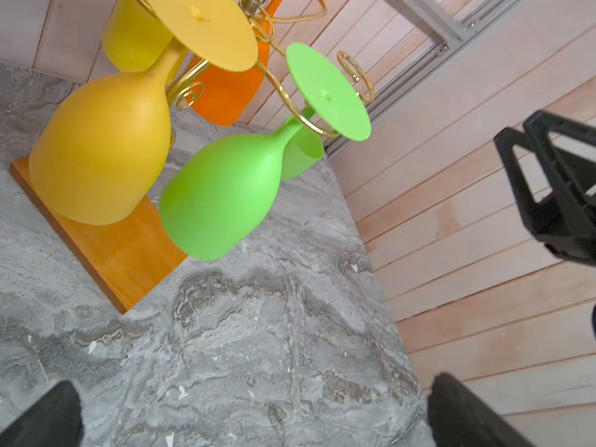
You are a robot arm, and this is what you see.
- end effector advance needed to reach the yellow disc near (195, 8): 139 millimeters
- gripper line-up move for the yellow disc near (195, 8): left by 30 millimeters, then up by 84 millimeters
